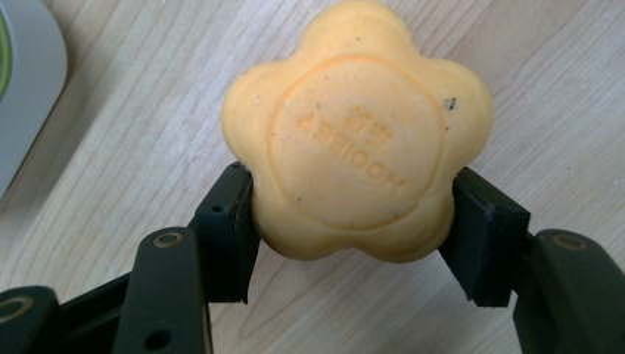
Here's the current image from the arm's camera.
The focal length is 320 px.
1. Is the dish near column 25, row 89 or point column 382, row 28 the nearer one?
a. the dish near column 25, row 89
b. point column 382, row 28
b. point column 382, row 28
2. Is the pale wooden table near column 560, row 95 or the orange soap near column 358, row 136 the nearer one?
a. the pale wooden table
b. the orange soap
b. the orange soap
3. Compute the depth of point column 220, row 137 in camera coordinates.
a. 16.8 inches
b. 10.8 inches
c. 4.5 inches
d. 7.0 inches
c. 4.5 inches
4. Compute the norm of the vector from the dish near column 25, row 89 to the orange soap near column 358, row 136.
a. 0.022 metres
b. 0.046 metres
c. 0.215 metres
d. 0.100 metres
d. 0.100 metres
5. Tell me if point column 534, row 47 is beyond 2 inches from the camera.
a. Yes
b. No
a. Yes
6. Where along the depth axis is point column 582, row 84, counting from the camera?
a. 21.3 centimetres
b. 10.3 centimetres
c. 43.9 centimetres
b. 10.3 centimetres
